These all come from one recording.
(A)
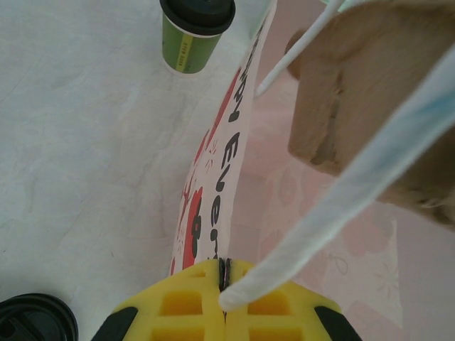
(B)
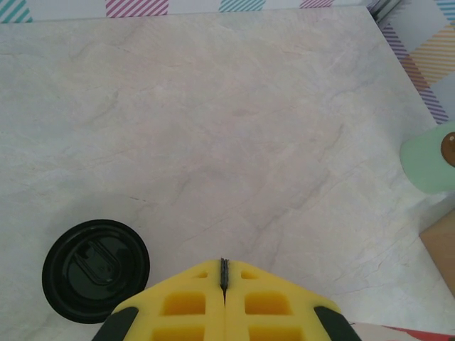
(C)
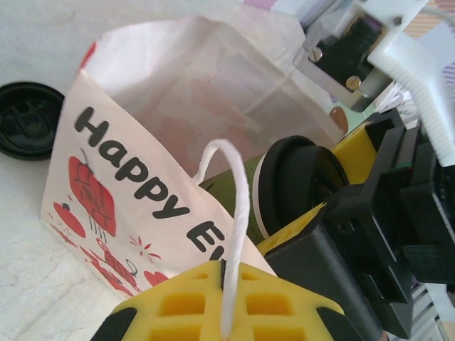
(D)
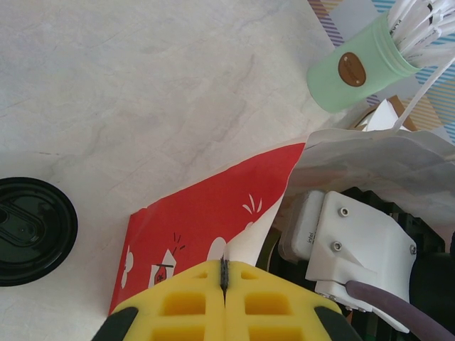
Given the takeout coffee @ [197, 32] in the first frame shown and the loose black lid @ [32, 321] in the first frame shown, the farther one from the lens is the takeout coffee.
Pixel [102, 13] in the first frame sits 40.3 cm from the camera.
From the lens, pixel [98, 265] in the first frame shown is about 30.5 cm away.
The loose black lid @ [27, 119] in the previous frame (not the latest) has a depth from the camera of 31.9 cm.
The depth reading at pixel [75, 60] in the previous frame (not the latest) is 39.4 cm.
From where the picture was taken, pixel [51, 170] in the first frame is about 31.9 cm away.
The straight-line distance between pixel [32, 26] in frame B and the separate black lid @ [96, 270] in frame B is 30.8 cm.
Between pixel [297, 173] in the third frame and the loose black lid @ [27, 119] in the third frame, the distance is 32.0 cm.
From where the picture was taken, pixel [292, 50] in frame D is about 53.0 cm away.
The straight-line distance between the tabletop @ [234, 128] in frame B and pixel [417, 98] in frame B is 42.1 cm.
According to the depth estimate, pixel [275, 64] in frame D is 49.6 cm from the camera.
